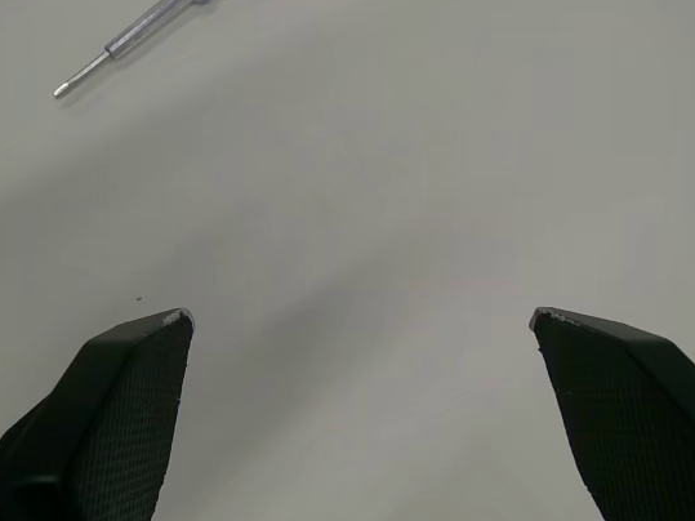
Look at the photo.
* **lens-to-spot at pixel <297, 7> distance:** 202 millimetres
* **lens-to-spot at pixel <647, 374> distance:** 70 millimetres
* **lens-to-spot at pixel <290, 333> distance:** 186 millimetres
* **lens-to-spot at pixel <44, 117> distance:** 172 millimetres
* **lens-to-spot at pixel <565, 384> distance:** 92 millimetres
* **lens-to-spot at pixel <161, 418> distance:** 82 millimetres
